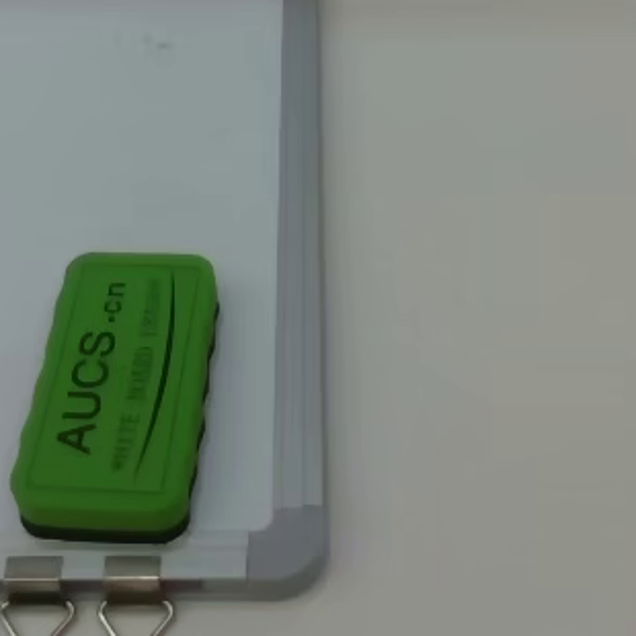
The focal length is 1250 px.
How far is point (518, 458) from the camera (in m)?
0.43
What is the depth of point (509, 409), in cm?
44.3
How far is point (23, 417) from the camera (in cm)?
44.9
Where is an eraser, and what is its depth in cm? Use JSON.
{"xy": [120, 392], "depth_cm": 42.4}
